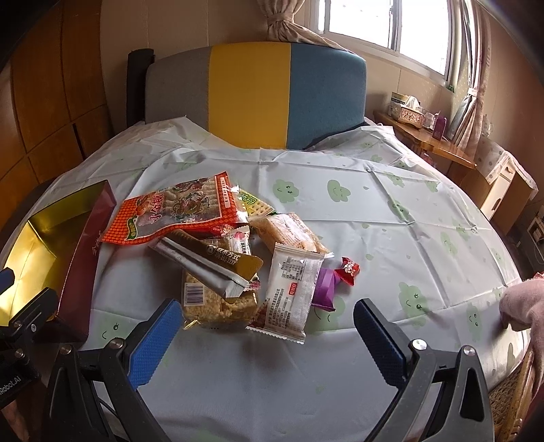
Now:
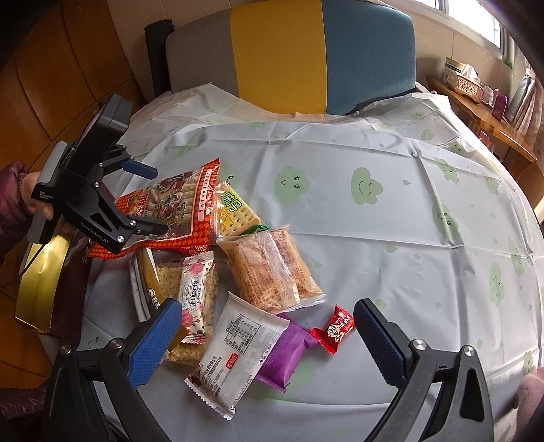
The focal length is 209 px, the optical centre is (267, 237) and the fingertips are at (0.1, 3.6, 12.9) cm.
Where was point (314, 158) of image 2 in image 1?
[297, 174]
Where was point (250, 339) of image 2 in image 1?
[302, 269]
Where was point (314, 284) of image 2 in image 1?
[323, 246]
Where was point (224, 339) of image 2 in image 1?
[282, 275]
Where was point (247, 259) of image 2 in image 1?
[277, 228]
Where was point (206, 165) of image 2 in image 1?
[218, 175]
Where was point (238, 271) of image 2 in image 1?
[272, 236]
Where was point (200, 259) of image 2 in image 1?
[238, 231]
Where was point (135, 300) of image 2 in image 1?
[185, 263]
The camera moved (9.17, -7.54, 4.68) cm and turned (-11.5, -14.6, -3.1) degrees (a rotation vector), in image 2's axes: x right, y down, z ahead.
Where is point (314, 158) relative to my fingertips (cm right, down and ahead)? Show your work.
In image 1: (297, 174)
Lens distortion: small
Without the rotation = (297, 174) rotated by (11.5, 14.6, 3.1) degrees = (366, 121)
Disparity in x = 366 − 314 = 52 px
Pixels from centre = 366 − 267 = 99 px
Depth = (focal length × move right − pixels from centre × move ahead) / disparity = (209 × 9.17 − 99 × 4.68) / 52 = (1916.53 − 463.32) / 52 = 1453.21 / 52 = 27.9 cm
Right of the camera ≈ 6.8 cm
Down from the camera ≈ -11.3 cm
From the fingertips = (right, down, depth) − fingertips = (6.8, -11.3, 27.9) − (0.1, 3.6, 12.9) = (6.7, -14.9, 15.0) cm
Would closing now pinch that exact spot? no
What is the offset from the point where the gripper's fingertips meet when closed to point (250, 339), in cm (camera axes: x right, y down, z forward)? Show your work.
In image 1: (302, 269)
Lens distortion: small
Without the rotation = (302, 269) rotated by (11.5, 14.6, 3.1) degrees = (359, 231)
Disparity in x = 359 − 250 = 109 px
Pixels from centre = 359 − 267 = 92 px
Depth = (focal length × move right − pixels from centre × move ahead) / disparity = (209 × 9.17 − 92 × 4.68) / 109 = (1916.53 − 430.56) / 109 = 1485.97 / 109 = 13.6 cm
Right of the camera ≈ -1.2 cm
Down from the camera ≈ 7.2 cm
From the fingertips = (right, down, depth) − fingertips = (-1.2, 7.2, 13.6) − (0.1, 3.6, 12.9) = (-1.3, 3.6, 0.7) cm
Would closing now pinch that exact spot? no
